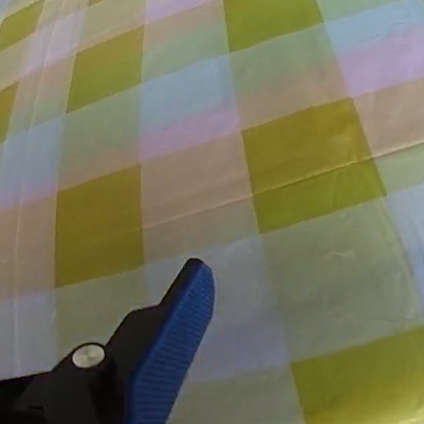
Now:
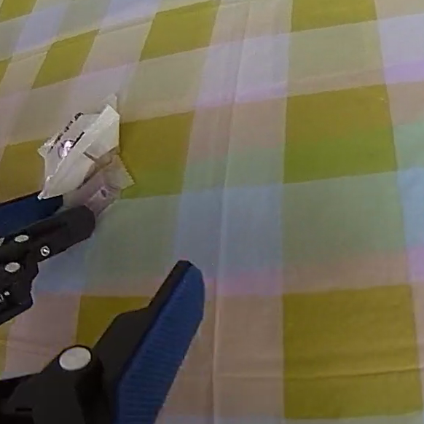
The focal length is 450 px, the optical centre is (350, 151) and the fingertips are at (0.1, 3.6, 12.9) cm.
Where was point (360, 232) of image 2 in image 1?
[110, 134]
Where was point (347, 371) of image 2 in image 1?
[95, 240]
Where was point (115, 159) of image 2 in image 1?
out of view
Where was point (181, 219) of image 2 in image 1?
[3, 159]
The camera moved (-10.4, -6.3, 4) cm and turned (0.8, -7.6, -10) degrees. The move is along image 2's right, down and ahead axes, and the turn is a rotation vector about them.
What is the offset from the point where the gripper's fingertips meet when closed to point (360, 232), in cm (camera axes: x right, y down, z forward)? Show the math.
Match in image 1: (110, 134)
Lens distortion: too large to triangulate
Depth by eye ≈ 20.1 cm
Right of the camera = (x - centre x) * depth / focal length = (360 - 350) * 20.1 / 450 = 0.4 cm
Down from the camera = (y - centre y) * depth / focal length = (232 - 151) * 20.1 / 450 = 3.6 cm
Offset = (right, down, depth) - fingertips = (0.4, 3.6, 20.1) - (0.1, 3.6, 12.9) = (0.3, 0.0, 7.2) cm
Is that point where the fingertips would close? no
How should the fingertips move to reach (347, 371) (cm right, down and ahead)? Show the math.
Match in image 1: (95, 240)
Lens distortion: too large to triangulate
Depth by eye ≈ 16.7 cm
Right of the camera ≈ -0.1 cm
Down from the camera ≈ 8.9 cm
Offset = (right, down, depth) - fingertips = (-0.1, 8.9, 16.7) - (0.1, 3.6, 12.9) = (-0.2, 5.3, 3.8) cm
Is that point where the fingertips would close? no
